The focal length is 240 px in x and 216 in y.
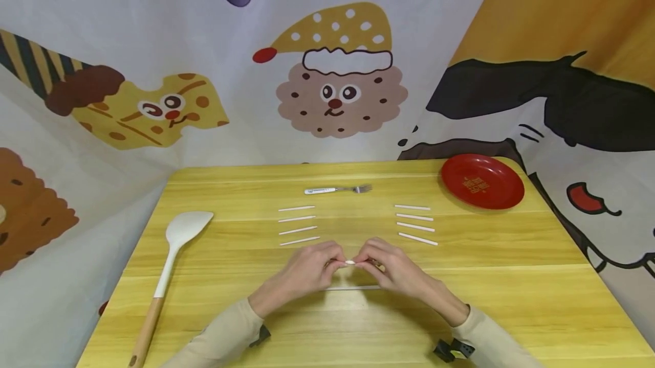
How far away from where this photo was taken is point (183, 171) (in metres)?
0.729

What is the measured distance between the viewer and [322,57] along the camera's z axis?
416 mm

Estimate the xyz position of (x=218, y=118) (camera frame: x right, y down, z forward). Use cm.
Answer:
(-23.6, -16.2, 52.8)

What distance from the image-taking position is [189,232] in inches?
21.38

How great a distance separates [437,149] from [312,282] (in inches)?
21.62

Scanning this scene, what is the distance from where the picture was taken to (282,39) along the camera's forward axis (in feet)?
1.253

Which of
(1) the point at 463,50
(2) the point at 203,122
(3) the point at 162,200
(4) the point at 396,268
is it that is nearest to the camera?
(4) the point at 396,268

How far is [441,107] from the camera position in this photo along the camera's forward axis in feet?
1.761

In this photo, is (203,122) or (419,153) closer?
(203,122)

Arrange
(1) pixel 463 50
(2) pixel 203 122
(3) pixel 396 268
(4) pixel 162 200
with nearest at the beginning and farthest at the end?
(3) pixel 396 268 → (1) pixel 463 50 → (2) pixel 203 122 → (4) pixel 162 200

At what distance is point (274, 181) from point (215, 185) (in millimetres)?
166

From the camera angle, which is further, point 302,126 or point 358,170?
point 358,170

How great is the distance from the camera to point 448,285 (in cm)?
48.9

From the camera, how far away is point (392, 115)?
544 millimetres

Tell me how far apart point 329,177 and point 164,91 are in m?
0.422

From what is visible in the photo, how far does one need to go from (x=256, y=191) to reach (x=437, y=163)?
1.728ft

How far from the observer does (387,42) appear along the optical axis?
39.4 cm

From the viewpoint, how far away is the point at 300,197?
62.6cm

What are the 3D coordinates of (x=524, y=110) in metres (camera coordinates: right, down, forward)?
(0.509, -0.209, 0.612)

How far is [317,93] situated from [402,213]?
1.211 ft

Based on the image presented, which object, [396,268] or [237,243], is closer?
[396,268]

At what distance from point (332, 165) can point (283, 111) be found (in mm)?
246

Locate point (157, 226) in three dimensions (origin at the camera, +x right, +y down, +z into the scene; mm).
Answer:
(-402, 111, 573)
